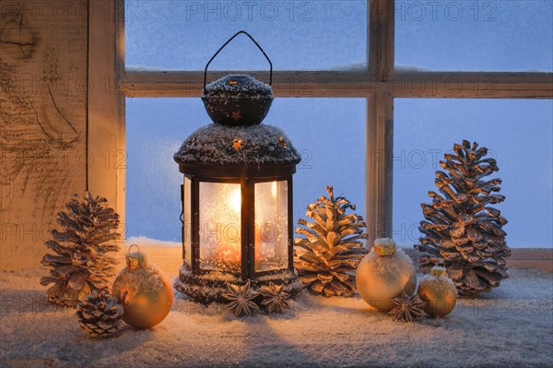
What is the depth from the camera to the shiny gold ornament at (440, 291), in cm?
124.0
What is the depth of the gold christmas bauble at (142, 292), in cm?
119.4
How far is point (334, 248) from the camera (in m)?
1.326
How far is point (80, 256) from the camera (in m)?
1.270
